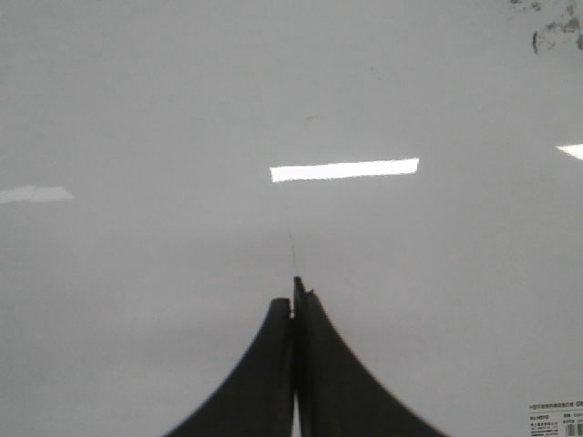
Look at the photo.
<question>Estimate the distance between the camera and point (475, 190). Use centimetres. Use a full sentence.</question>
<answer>The distance from the camera to point (475, 190) is 30.3 cm.</answer>
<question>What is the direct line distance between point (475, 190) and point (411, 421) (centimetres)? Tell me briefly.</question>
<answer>Straight-line distance, point (475, 190) to point (411, 421): 26.5 cm.</answer>
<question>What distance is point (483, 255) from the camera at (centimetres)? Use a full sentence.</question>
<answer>Relative to the camera, point (483, 255) sits at a depth of 29.6 cm.</answer>
